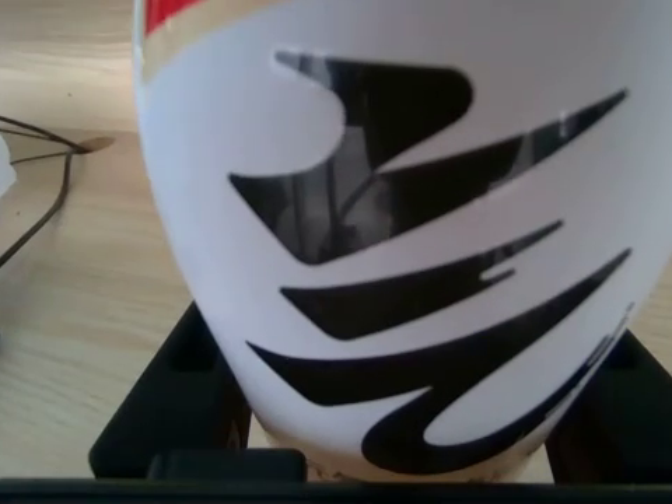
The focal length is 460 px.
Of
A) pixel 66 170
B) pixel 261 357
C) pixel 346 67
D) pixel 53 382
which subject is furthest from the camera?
pixel 66 170

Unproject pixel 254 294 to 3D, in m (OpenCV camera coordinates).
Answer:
(-0.011, 0.006, 0.061)

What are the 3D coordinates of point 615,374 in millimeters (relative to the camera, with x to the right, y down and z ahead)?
(49, 21, 78)

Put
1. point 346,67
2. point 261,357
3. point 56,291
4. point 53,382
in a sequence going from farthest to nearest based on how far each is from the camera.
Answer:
point 56,291 > point 53,382 > point 261,357 > point 346,67

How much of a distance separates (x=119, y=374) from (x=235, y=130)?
0.777 feet

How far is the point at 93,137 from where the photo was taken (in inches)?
21.92

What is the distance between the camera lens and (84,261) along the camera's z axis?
347 millimetres

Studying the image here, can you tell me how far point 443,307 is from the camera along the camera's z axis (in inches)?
2.15

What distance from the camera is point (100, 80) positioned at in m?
0.509

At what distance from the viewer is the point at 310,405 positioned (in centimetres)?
7.0

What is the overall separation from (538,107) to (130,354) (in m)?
0.262

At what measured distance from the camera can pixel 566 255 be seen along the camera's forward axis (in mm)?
53

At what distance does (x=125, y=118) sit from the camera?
52.9 centimetres

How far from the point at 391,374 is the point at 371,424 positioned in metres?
0.012

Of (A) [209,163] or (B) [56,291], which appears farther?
(B) [56,291]

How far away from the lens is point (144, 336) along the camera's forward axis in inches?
10.58

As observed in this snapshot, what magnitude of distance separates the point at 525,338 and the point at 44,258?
390mm

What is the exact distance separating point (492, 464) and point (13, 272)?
0.382m

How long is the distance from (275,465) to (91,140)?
587 mm

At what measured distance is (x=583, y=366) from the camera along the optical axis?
66mm

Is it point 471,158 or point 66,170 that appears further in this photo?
point 66,170

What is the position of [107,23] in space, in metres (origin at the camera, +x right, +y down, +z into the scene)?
(-0.224, -0.225, 0.460)

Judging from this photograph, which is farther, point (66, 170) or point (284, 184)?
point (66, 170)
